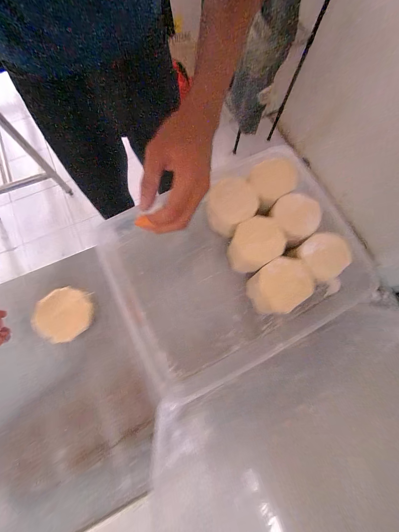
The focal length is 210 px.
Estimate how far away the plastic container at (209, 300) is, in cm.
35.4
